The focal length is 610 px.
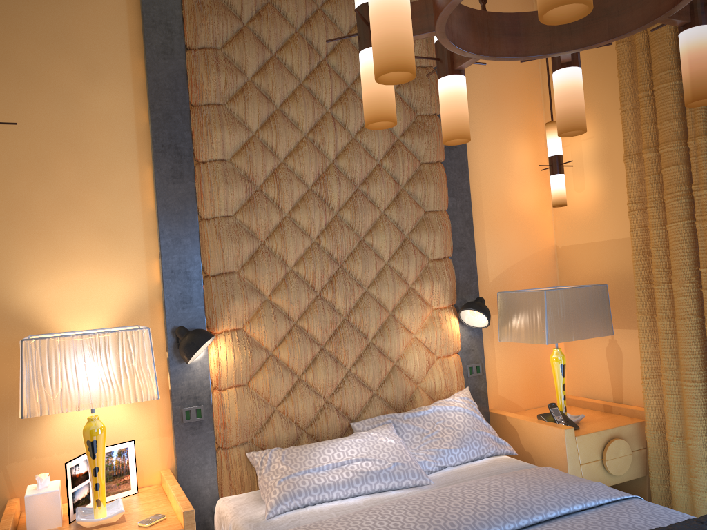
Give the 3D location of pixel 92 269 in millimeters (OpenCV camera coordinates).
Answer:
(-1260, -41, 2960)

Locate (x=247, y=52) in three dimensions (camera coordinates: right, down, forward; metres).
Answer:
(-0.56, -1.19, 3.23)

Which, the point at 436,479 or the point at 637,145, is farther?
the point at 637,145

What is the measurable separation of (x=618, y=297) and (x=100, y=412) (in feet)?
9.79

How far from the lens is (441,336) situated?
364 cm

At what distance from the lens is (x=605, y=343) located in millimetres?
3838

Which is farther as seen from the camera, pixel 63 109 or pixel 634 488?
pixel 634 488

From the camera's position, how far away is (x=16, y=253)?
2.83 metres

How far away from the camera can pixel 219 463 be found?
3103 mm

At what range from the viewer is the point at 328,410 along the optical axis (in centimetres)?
334

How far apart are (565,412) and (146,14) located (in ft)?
10.3

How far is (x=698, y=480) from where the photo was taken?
121 inches

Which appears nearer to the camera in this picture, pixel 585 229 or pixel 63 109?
pixel 63 109

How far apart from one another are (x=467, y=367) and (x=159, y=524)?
2007mm

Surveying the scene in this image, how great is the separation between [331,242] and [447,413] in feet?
3.78

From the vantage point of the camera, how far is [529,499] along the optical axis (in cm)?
250

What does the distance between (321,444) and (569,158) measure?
2440 mm

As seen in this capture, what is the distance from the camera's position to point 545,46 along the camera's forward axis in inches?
69.1

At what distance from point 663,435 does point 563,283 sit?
119cm

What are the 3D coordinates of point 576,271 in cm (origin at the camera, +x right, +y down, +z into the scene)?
(146, -4, 402)

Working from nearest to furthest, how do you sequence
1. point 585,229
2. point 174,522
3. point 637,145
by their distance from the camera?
point 174,522 → point 637,145 → point 585,229

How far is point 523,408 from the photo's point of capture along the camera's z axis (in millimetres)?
3993

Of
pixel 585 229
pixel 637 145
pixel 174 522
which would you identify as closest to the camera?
pixel 174 522
